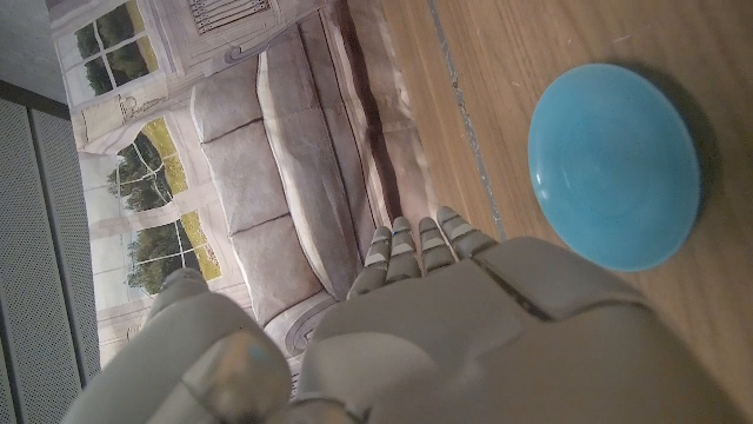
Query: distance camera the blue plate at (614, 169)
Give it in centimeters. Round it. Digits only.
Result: 13
